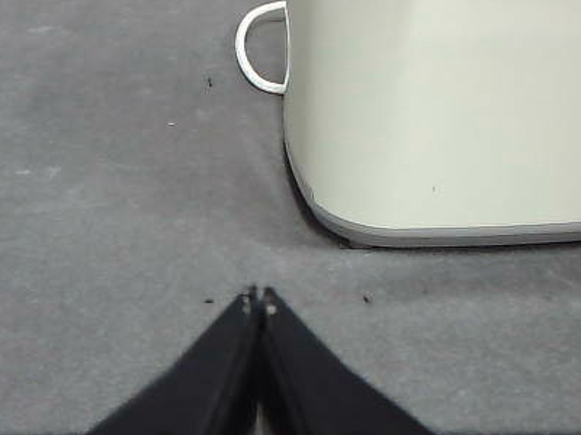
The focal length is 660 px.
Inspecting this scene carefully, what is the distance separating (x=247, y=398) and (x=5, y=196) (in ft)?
1.00

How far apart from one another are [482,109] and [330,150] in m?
0.07

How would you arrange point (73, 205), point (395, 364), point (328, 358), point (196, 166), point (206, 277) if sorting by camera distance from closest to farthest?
1. point (328, 358)
2. point (395, 364)
3. point (206, 277)
4. point (73, 205)
5. point (196, 166)

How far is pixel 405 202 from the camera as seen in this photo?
12.19 inches

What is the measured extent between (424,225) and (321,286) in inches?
2.25

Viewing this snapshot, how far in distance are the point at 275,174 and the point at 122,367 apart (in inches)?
6.30

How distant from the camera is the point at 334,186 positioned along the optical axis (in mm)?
321

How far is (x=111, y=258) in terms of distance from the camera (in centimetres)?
32.9

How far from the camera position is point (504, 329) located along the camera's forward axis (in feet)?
0.98

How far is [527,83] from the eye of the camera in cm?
27.6

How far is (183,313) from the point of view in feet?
0.98

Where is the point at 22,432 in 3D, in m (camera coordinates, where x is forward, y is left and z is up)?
(0.249, 0.100, -0.081)

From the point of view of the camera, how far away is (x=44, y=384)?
0.27 m

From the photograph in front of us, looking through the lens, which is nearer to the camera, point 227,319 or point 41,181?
point 227,319

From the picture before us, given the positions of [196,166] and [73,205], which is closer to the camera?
[73,205]

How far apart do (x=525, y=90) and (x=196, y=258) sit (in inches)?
6.71

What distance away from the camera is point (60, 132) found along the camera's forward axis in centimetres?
43.1

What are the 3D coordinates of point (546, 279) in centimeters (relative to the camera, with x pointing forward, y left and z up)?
(32.5, -12.2, -2.9)

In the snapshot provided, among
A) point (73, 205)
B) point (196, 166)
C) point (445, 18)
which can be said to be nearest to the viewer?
point (445, 18)

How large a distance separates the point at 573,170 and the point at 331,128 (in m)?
0.11

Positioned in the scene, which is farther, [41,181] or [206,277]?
[41,181]

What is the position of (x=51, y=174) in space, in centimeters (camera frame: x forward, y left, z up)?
(38.9, 14.3, 2.6)

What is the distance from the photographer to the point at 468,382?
274 millimetres
